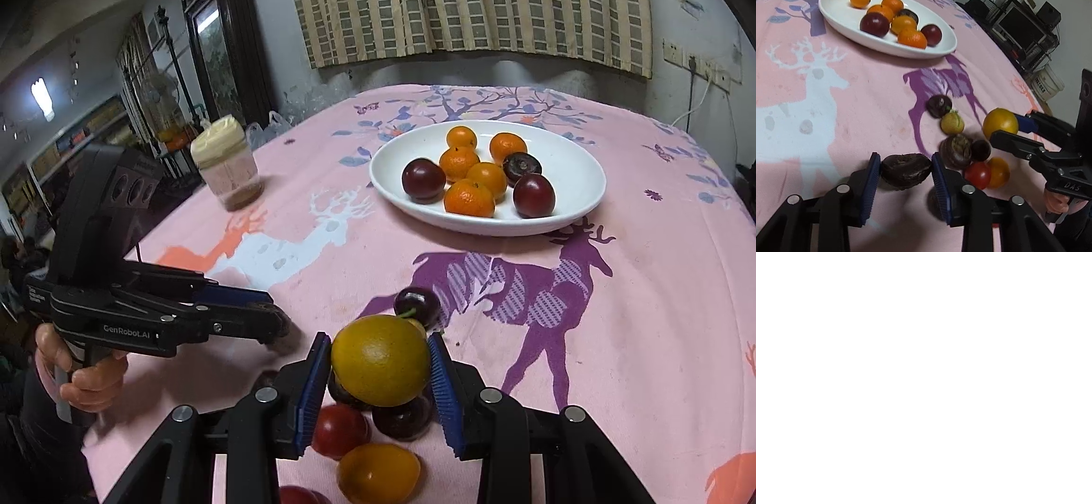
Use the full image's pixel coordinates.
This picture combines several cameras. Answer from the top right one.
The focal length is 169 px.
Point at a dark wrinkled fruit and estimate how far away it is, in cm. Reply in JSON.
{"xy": [905, 174], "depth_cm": 10.6}
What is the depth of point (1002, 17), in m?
1.213
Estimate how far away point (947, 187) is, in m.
0.079
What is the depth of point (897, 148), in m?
0.157
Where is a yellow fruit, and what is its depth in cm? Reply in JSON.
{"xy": [1000, 123], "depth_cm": 13.6}
